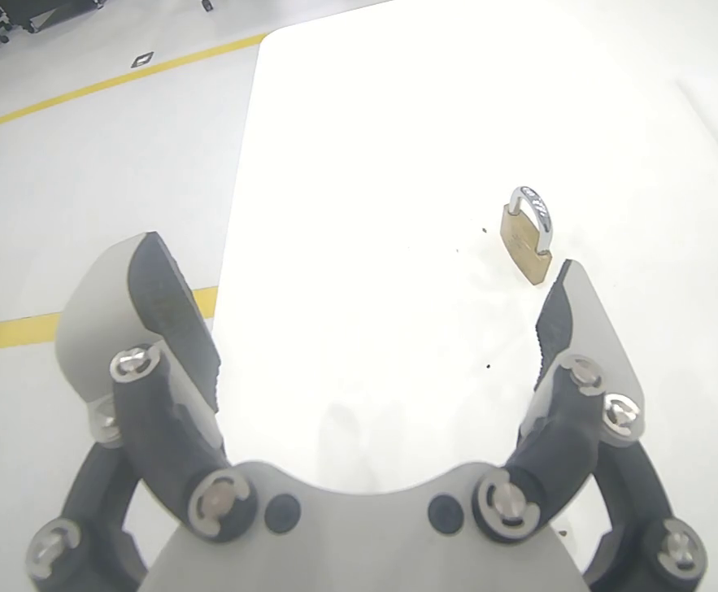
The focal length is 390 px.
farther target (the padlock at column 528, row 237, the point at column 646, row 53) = The point at column 646, row 53.
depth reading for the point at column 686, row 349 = 8.2 in.
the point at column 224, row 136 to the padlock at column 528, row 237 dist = 64.5 in.
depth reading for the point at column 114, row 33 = 94.3 in.
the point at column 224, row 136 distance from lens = 62.0 in.
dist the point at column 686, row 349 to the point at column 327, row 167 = 11.0 in.
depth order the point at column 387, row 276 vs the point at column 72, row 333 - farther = The point at column 387, row 276.
